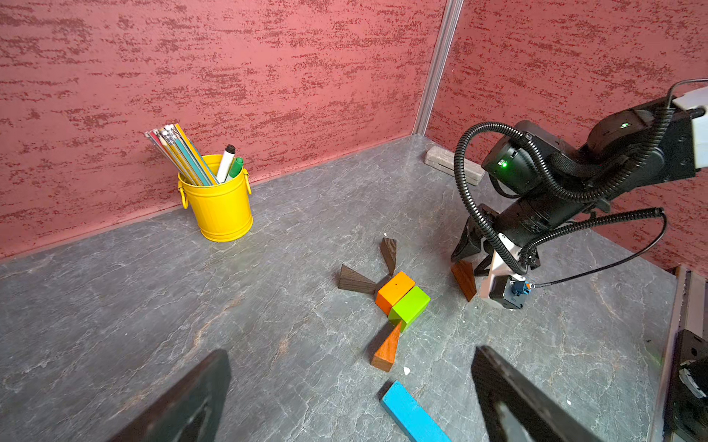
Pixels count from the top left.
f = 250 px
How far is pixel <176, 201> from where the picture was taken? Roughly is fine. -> 51 centimetres
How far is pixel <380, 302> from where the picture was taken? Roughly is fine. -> 39 centimetres
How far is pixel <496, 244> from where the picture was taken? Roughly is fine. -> 30 centimetres
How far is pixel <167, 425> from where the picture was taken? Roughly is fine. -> 6 centimetres
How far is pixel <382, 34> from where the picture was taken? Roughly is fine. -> 61 centimetres
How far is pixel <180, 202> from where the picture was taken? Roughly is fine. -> 51 centimetres
